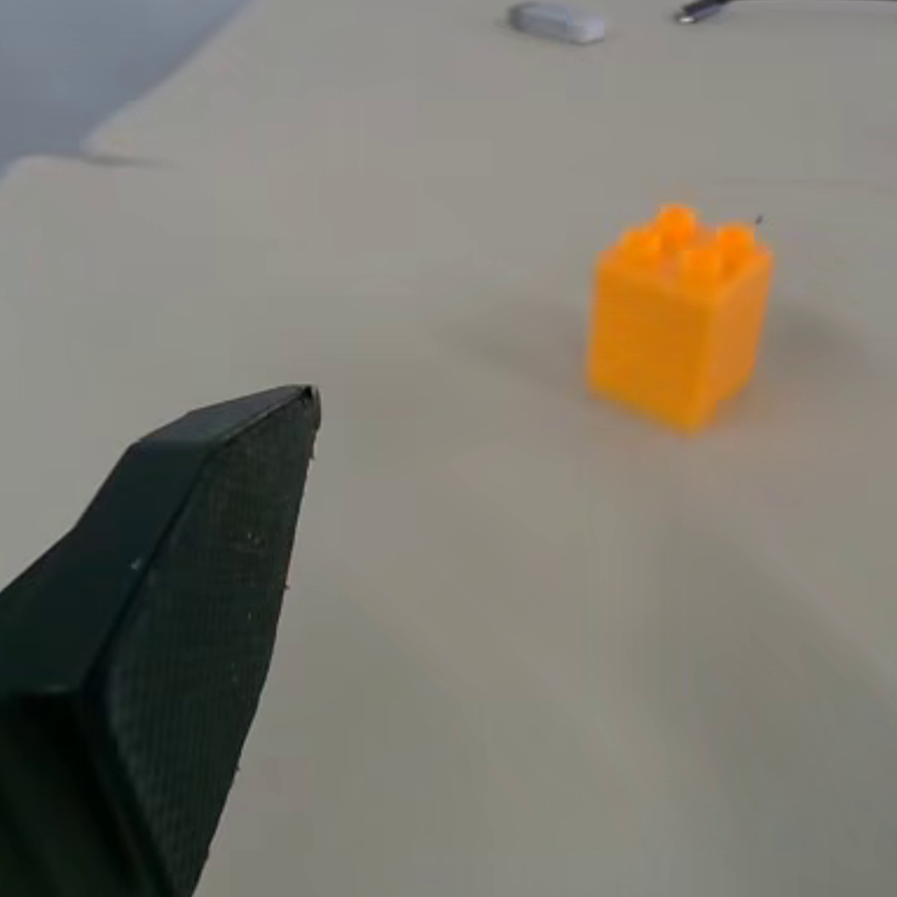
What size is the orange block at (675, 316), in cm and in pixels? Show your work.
True size ≈ 5.3 cm
Endpoints: (657, 417), (695, 214)
Apparent size = √((695 - 657)² + (417 - 214)²) = 207 px
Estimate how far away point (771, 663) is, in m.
0.155
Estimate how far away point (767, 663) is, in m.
0.155
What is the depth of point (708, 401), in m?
0.216
